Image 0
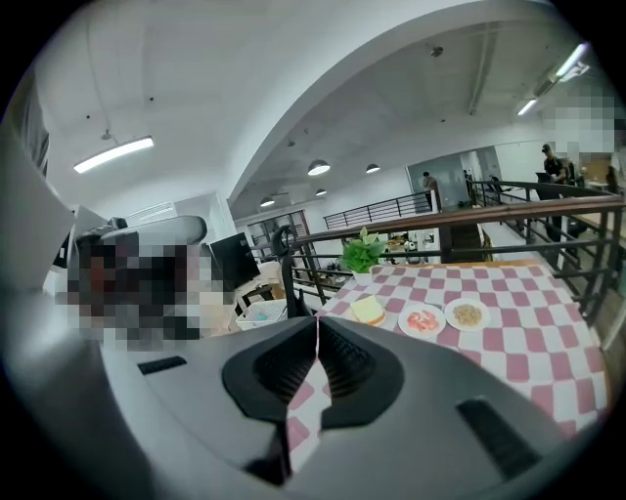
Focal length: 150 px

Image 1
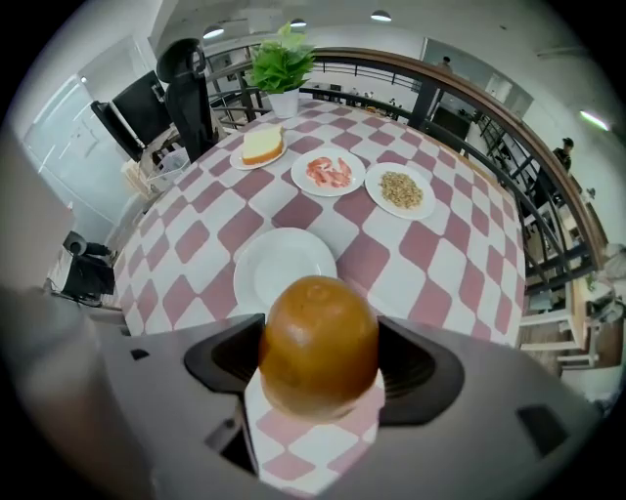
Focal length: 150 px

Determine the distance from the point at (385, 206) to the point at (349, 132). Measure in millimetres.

287 mm.

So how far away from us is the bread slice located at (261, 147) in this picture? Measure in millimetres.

300 mm.

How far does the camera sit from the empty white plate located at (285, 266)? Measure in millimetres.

218 mm.

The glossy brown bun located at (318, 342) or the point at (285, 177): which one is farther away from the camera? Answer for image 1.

The point at (285, 177).

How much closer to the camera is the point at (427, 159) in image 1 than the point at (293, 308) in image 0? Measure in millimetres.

476 mm.

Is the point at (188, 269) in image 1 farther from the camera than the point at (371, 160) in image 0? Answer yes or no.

No.

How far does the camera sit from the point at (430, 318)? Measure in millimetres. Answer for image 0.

377 mm.

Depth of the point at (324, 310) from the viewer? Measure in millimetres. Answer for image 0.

641 mm.

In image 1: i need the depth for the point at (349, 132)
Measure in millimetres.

362 mm.

